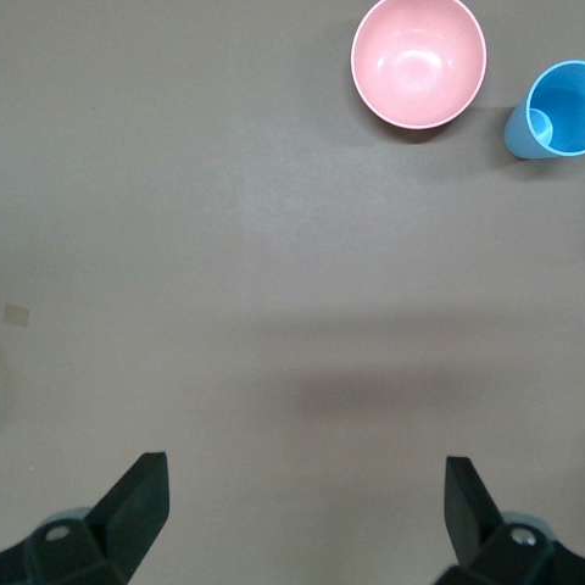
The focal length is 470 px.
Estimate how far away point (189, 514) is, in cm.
59.0
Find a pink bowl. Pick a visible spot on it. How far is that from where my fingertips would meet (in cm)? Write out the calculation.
Where the fingertips would meet: pixel (310, 466), depth ≈ 16.4 cm
Pink bowl: pixel (418, 49), depth ≈ 50.6 cm
Forward = object depth - fingertip depth = 50.6 - 16.4 = 34.2 cm
Right of the fingertips ≈ 9.4 cm
Down from the fingertips ≈ -32.4 cm
Distance = √(forward² + right² + down²) = √(34.2² + 9.4² + (-32.4)²) = 48.0 cm
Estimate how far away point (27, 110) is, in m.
0.532
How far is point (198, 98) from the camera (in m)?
0.529
